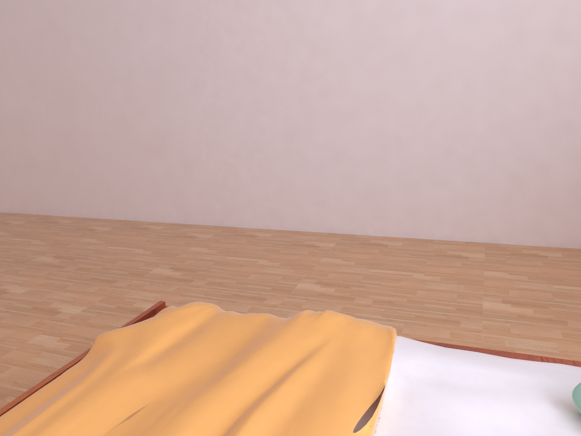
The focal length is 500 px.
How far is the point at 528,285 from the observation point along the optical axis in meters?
2.23

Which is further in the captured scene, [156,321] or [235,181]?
[235,181]

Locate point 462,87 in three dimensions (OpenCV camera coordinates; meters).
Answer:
(0.91, -0.69, 2.67)

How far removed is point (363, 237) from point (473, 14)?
1.34m

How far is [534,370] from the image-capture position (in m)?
1.04

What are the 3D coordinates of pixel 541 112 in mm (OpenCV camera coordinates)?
(1280, -540, 2566)

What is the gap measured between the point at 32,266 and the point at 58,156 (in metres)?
1.29

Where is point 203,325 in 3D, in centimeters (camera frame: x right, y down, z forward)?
(-22, 28, 130)

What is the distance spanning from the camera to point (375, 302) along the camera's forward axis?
84.1 inches

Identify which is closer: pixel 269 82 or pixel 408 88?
pixel 408 88

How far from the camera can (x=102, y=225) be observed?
142 inches

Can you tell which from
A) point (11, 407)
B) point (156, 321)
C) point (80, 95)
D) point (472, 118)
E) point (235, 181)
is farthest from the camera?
point (80, 95)

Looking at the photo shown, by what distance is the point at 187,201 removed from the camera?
137 inches

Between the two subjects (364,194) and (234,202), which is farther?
(234,202)

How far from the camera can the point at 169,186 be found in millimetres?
3508

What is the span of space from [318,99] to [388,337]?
2.04 m

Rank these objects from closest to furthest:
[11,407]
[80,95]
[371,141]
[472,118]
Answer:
[11,407] → [472,118] → [371,141] → [80,95]

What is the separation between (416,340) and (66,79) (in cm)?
332

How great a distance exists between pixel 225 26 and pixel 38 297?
6.11ft

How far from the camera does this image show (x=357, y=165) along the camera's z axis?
118 inches

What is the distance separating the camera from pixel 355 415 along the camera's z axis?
0.89m

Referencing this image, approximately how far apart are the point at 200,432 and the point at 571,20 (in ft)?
8.33

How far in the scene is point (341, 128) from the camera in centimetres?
296
